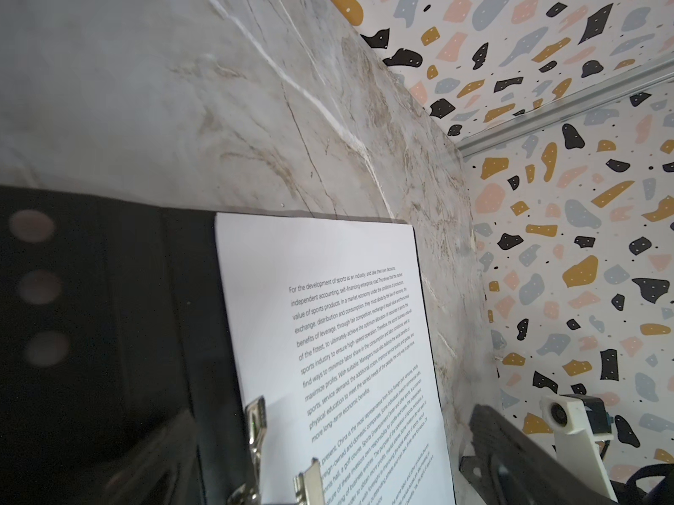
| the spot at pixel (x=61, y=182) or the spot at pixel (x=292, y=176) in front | spot at pixel (x=61, y=182) |
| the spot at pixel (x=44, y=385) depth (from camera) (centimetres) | 7 |
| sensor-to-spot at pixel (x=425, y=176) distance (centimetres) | 37 |
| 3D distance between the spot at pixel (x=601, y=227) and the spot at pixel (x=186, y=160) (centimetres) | 66 |
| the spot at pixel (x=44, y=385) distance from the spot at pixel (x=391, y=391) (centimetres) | 19 |
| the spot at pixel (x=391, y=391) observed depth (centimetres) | 21 |
